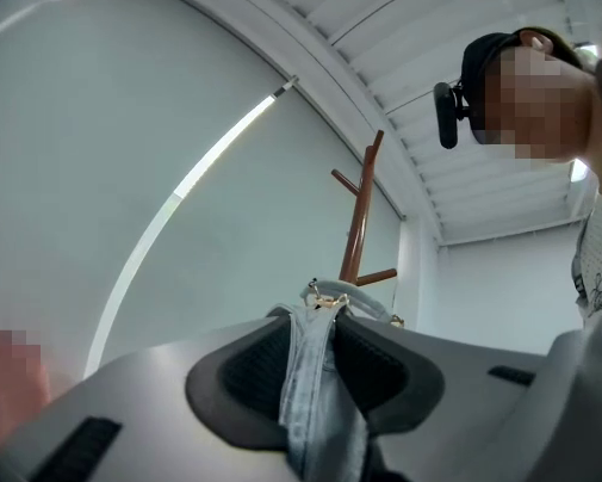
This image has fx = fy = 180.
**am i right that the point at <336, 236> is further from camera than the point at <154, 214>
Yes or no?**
yes

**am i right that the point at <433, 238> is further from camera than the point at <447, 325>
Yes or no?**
yes

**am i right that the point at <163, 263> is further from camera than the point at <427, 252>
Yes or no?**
no

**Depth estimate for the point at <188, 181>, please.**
From the look of it, the point at <188, 181> is 58.3 centimetres from the camera.

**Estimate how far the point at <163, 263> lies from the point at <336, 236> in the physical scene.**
The actual distance between the point at <336, 236> and the point at <163, 263> is close to 87.6 centimetres.

